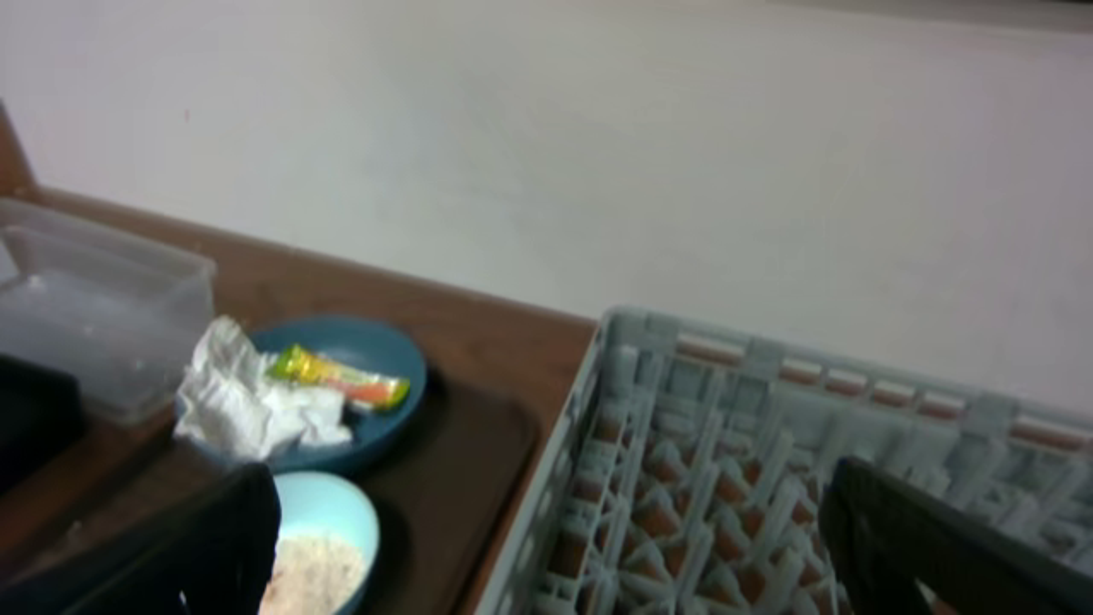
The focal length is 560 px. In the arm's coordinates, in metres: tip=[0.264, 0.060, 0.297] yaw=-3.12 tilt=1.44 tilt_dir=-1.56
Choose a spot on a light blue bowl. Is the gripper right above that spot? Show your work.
Light blue bowl: pixel (328, 509)
Spot straight below the gripper: below the image
Offset right in the image ≈ -0.143 m
Offset up in the image ≈ 0.195 m
Image right, in the arm's axes = (cos(yaw), sin(yaw)) = (cos(-3.12), sin(-3.12)) = (-1.000, -0.022)
Image up, in the arm's axes = (-sin(yaw), cos(yaw)) = (0.022, -1.000)
Move = offset right × image right + offset up × image up = -0.143 × (-1.000, -0.022) + 0.195 × (0.022, -1.000) = (0.147, -0.192) m
Goal = tip + move = (0.264, 0.060) + (0.147, -0.192) = (0.411, -0.132) m
Length of the move = √(0.147² + (-0.192)²) = 0.242 m
Lined up (within 0.02 m)? 0.242 ≥ 0.02, so no
